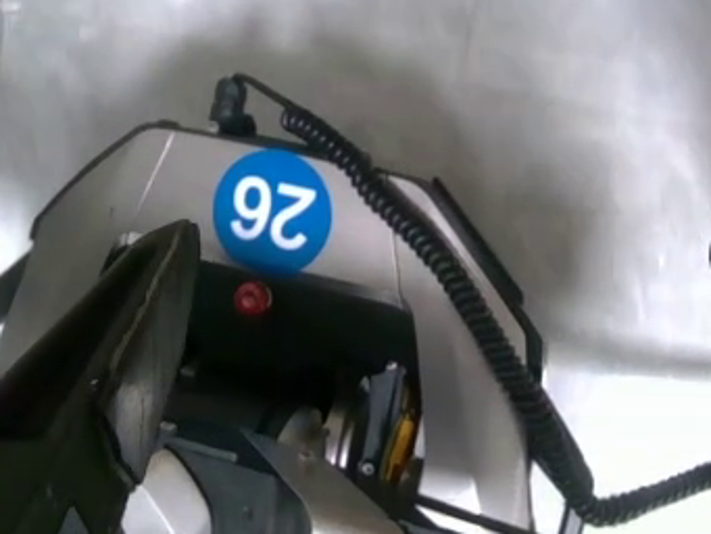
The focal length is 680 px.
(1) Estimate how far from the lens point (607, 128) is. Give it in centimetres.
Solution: 69.0 centimetres
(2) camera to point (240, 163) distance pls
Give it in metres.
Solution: 0.534 metres
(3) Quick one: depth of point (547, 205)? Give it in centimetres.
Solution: 71.9 centimetres
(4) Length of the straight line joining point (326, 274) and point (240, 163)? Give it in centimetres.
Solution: 10.8 centimetres
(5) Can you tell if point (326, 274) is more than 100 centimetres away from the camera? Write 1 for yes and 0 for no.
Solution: 0
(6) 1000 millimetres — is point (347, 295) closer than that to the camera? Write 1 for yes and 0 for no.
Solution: 1
